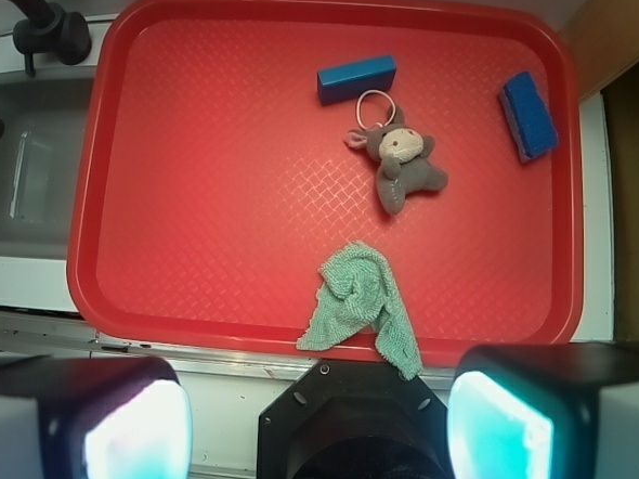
the spot at (252,57) minus the cloth located at (361,302) depth = 6.2 centimetres.
farther from camera (the spot at (386,275) vs the spot at (164,93)) = The spot at (164,93).
the grey plush mouse located at (402,159) depth from viewpoint = 27.9 centimetres.
direct distance the spot at (341,248)–the spot at (252,57) = 18.7 centimetres.
distance camera to the spot at (583,251) = 28.7 centimetres.
the spot at (396,199) depth = 28.0 centimetres.
